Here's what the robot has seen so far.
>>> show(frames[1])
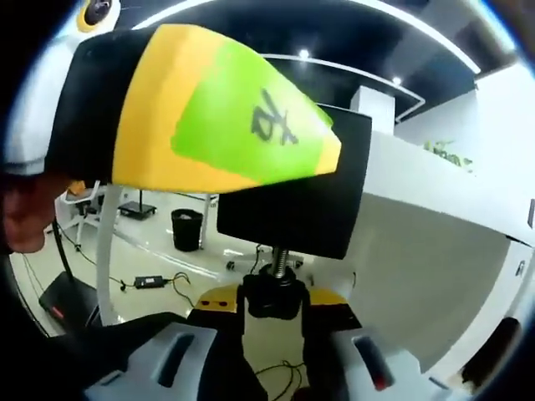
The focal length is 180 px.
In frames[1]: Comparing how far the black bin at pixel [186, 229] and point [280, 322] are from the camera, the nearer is point [280, 322].
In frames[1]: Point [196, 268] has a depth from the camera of 105cm.
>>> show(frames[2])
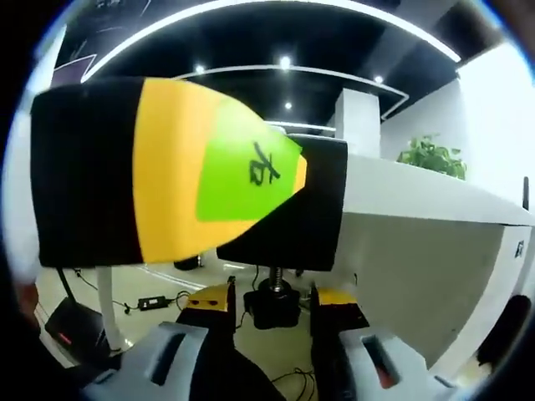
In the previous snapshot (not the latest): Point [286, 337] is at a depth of 65cm.
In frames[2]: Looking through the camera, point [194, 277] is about 111cm away.
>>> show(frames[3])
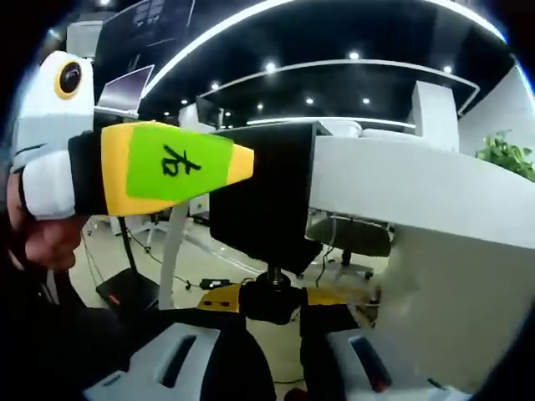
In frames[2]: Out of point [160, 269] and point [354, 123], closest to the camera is point [160, 269].
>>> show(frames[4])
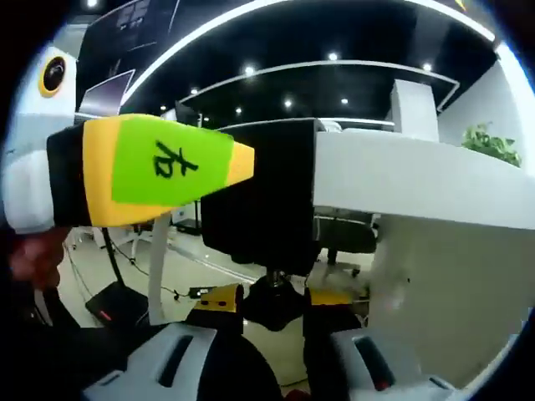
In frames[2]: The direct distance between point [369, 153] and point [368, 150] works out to 5cm.
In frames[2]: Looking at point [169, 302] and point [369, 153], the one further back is point [369, 153].
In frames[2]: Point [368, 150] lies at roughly 274cm from the camera.
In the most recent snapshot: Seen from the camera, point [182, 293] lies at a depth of 88cm.
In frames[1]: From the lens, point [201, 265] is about 110cm away.
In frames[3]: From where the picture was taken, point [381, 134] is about 71cm away.
